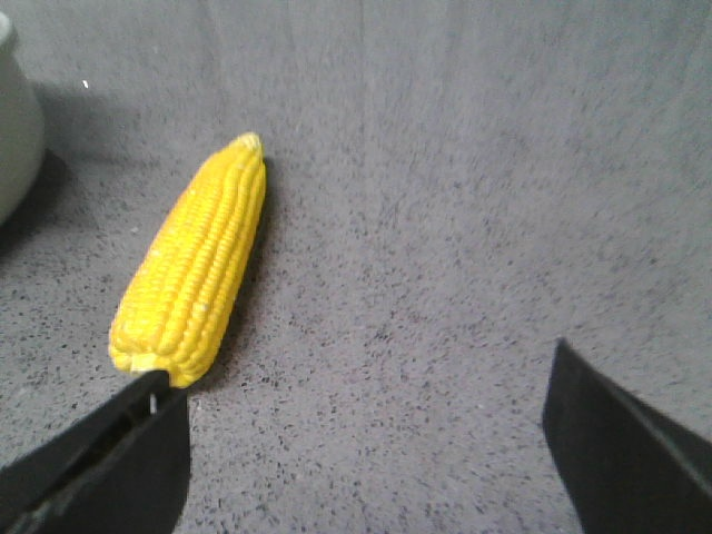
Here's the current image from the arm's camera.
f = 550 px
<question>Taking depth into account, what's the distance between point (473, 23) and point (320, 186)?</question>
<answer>278 millimetres</answer>
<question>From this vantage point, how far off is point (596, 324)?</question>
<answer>298 millimetres</answer>
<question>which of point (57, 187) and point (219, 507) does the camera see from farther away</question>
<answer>point (57, 187)</answer>
